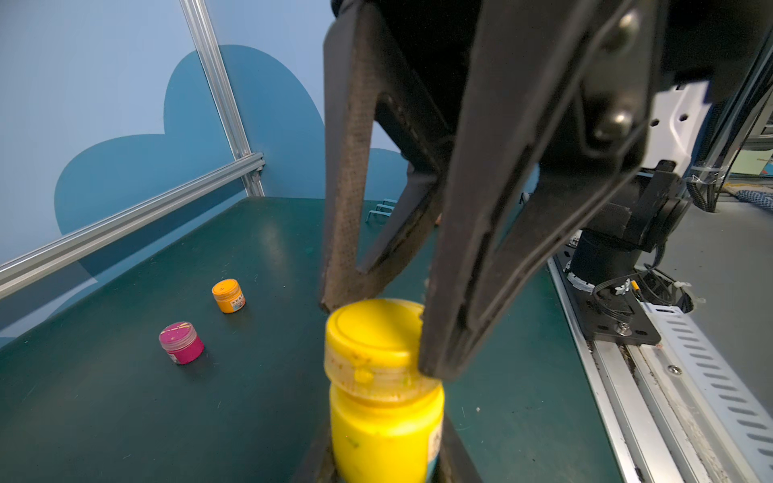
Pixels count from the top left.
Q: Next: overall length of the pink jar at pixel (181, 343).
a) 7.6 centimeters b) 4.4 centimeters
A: b
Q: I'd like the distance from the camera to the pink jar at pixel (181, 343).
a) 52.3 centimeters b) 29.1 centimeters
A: b
